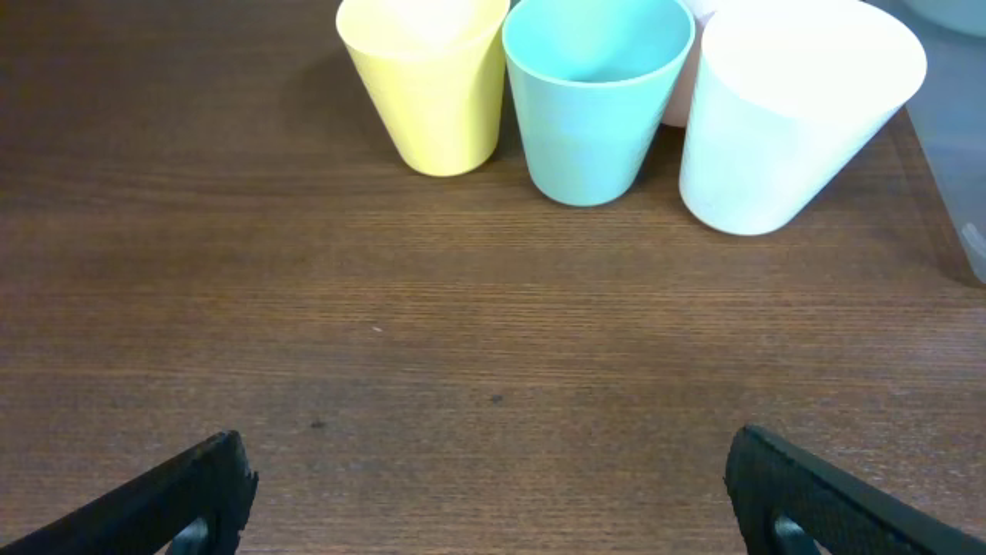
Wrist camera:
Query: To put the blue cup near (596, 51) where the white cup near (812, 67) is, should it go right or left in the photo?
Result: Right
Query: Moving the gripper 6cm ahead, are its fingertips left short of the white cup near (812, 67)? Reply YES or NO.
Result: YES
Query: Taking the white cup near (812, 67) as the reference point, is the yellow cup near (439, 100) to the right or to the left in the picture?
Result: Left
